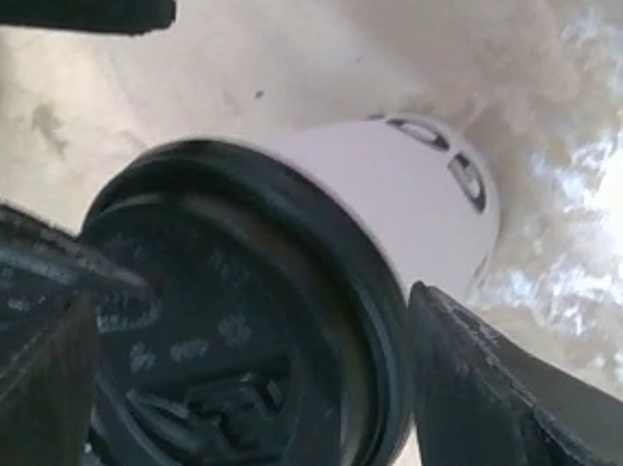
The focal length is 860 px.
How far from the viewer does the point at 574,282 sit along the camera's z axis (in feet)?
0.869

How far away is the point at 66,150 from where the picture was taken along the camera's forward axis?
13.76 inches

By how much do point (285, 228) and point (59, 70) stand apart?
203mm

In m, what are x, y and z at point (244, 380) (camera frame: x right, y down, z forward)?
(-0.014, 0.030, 0.178)

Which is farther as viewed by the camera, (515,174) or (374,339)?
(515,174)

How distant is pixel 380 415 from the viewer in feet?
0.580

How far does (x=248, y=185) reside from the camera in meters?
0.172

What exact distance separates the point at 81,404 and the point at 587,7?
176 mm

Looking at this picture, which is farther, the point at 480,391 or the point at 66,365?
the point at 66,365

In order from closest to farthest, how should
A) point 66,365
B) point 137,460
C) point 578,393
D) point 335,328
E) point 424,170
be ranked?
point 578,393, point 66,365, point 335,328, point 137,460, point 424,170

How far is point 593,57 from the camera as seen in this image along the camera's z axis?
0.241 metres

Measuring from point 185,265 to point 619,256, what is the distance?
0.141 metres

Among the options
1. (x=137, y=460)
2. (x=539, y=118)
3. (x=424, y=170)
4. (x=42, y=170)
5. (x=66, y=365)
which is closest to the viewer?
(x=66, y=365)

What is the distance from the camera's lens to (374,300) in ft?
0.561

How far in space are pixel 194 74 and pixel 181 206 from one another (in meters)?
0.145

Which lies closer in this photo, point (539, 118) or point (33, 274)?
point (33, 274)

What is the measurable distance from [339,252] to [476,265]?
0.274 ft

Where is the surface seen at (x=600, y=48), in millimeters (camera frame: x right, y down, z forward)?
(80, -51, 239)

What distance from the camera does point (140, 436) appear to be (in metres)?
0.199

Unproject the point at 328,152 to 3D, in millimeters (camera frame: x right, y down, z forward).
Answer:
(4, -19, 205)

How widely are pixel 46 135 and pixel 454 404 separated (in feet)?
0.922

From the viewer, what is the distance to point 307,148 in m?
0.203

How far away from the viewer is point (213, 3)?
11.57 inches
